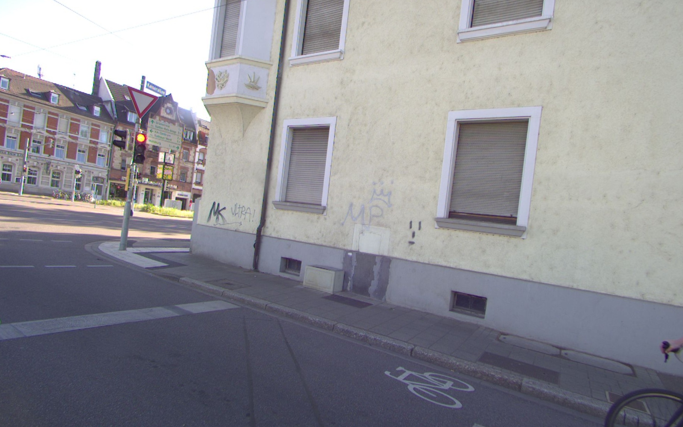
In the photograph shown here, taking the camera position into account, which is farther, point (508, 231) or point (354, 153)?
point (354, 153)

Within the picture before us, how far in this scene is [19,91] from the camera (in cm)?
4707

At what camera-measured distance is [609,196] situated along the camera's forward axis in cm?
547

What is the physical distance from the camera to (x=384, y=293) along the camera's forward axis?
283 inches

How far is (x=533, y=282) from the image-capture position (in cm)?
587

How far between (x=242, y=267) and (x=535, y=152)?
6864 millimetres

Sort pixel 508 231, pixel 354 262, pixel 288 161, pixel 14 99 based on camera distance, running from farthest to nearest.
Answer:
pixel 14 99 → pixel 288 161 → pixel 354 262 → pixel 508 231

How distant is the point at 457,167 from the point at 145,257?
778cm

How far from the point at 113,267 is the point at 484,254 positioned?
7602 mm

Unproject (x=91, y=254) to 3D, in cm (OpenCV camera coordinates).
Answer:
(-619, 98, 928)

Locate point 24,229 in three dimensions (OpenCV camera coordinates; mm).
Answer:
(-10168, 497, 12058)

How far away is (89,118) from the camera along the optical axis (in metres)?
52.2

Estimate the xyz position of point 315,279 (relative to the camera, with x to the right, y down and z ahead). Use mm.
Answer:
(-529, 1295, 7570)

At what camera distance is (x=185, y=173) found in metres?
65.8

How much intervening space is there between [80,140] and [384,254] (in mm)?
58704

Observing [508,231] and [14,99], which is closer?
[508,231]

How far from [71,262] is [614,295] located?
1003cm

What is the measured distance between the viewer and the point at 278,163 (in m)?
9.01

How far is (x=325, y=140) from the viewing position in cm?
852

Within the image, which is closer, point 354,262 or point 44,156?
point 354,262

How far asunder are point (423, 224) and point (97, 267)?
6.74 metres

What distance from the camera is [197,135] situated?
223 ft

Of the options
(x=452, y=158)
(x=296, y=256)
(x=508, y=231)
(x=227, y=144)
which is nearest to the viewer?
(x=508, y=231)
